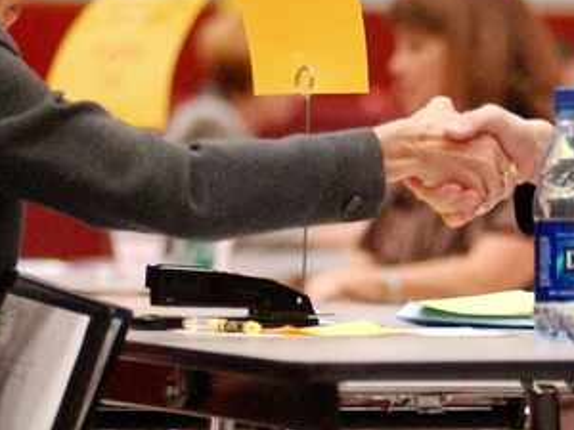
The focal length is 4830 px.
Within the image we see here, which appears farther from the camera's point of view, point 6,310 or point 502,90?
point 502,90

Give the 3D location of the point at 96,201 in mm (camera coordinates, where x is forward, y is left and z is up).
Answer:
(3943, 155, 11)

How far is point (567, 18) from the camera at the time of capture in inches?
823

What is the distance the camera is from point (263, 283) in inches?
177

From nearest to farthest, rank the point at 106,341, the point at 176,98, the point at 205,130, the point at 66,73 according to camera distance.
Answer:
the point at 106,341, the point at 66,73, the point at 205,130, the point at 176,98

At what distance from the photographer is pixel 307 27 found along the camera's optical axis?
15.8 ft

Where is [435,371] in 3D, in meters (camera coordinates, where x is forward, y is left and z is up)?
(3.47, -0.11, -0.11)

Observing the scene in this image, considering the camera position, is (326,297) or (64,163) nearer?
(64,163)

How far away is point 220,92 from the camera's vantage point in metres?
11.6

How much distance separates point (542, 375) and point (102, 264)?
5.56 metres

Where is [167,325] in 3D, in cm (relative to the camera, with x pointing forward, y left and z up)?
(449, 11, -10)

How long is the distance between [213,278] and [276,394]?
0.82 meters

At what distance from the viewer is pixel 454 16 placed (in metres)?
8.04

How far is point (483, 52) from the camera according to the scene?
799cm

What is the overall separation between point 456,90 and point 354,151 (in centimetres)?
372

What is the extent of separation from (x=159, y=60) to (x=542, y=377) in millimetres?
3748

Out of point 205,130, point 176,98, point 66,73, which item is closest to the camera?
point 66,73

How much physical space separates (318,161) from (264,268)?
5129 millimetres

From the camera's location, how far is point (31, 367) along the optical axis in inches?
155

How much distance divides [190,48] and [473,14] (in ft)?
36.4

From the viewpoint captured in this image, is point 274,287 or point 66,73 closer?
point 274,287

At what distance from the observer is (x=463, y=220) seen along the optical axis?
5.07 meters

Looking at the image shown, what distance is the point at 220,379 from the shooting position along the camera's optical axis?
3.93 metres
